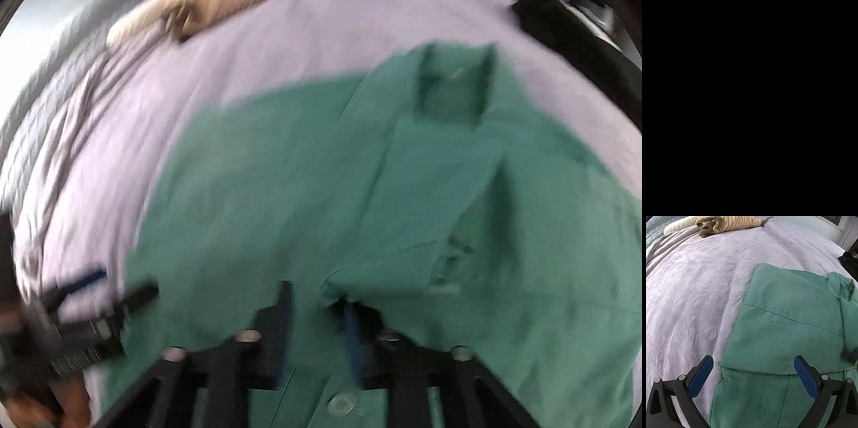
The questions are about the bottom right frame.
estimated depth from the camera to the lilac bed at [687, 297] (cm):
17.1
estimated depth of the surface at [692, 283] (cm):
18.5
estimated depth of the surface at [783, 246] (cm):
24.3
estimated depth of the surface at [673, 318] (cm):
15.5
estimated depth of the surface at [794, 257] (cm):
21.3
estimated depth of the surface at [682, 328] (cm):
14.6
